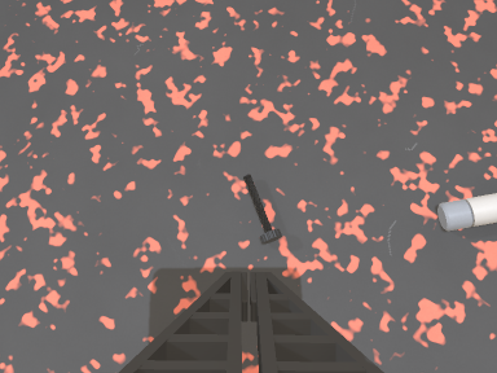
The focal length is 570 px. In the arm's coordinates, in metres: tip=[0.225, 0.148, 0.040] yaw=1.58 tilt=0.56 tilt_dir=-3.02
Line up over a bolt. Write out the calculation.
Bolt: pixel (262, 214)
Where the gripper would land: (258, 301)
Gap right in the picture ≈ 0.002 m
Gap up in the picture ≈ 0.036 m
Picture right, in the arm's axes = (cos(yaw), sin(yaw)) = (cos(1.58), sin(1.58)) = (-0.009, 1.000)
Picture up, in the arm's axes = (-sin(yaw), cos(yaw)) = (-1.000, -0.009)
Move = gap right × picture right + gap up × picture up = 0.002 × (-0.009, 1.000) + 0.036 × (-1.000, -0.009) = (-0.036, 0.002) m
New position = tip + move = (0.225, 0.148) + (-0.036, 0.002) = (0.189, 0.150) m
Distance to move = √((-0.036)² + 0.002²) = 0.036 m
Lined up to begin with (within 0.02 m)? 0.036 ≥ 0.02, so no
